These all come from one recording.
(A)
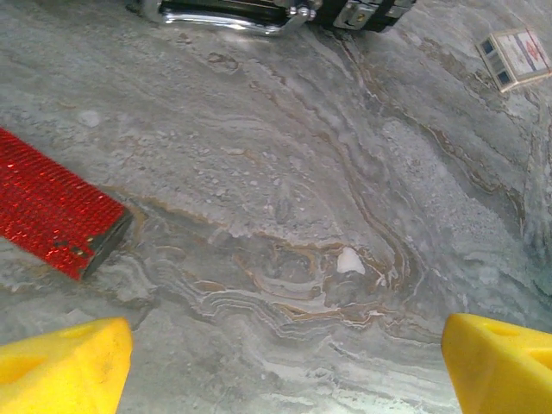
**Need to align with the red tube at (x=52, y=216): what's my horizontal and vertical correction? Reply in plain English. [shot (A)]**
The planar move that aligns the end effector with the red tube at (x=52, y=216) is 97 millimetres to the left and 9 millimetres up.

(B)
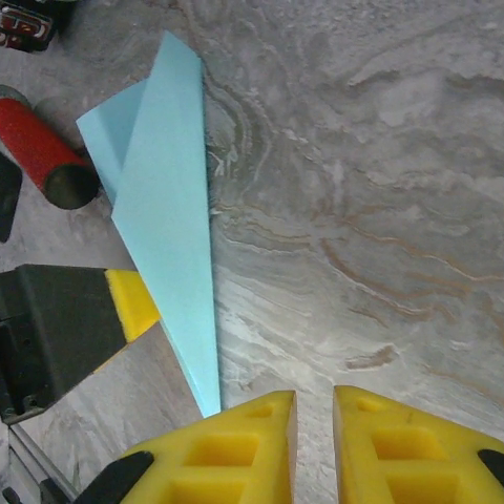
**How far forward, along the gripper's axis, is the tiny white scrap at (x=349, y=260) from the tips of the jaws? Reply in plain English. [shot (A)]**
For the fingertips to be even with the tiny white scrap at (x=349, y=260), the arm must advance 121 millimetres.

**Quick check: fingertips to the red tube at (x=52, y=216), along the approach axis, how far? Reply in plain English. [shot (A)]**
The gripper's remaining advance to be level with the red tube at (x=52, y=216) is 54 millimetres.

